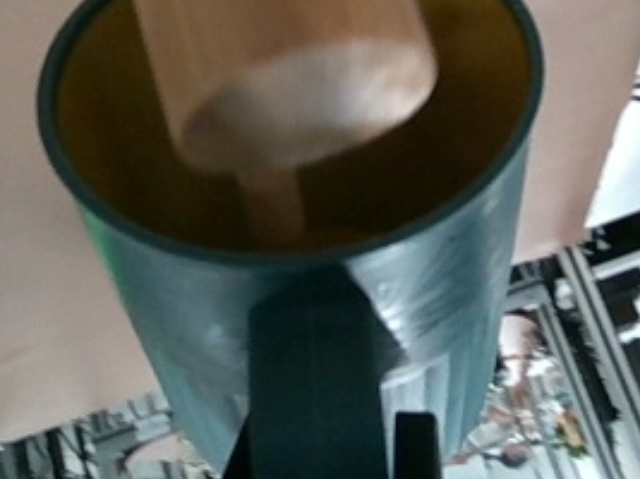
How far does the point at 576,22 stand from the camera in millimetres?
790

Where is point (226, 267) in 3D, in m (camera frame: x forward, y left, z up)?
(0.121, 0.012, -0.003)

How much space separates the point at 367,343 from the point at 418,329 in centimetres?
1.7

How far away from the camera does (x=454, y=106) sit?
16.1 cm

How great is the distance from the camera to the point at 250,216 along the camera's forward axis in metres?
0.127

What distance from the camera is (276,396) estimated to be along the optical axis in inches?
4.70

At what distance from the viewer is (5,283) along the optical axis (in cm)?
98.7

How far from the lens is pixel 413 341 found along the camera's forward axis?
0.138 m

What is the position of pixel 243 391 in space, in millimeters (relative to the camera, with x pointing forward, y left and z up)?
(147, 11, -23)

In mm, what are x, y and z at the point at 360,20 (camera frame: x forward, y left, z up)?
(79, -4, 19)

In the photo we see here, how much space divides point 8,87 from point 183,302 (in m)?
0.536

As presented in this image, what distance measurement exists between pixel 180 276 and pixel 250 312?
10 mm

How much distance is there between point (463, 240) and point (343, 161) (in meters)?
0.045

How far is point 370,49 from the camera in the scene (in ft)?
0.261

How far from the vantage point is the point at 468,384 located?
0.541ft

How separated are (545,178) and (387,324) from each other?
1.158 metres

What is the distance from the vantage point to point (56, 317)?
3.790ft
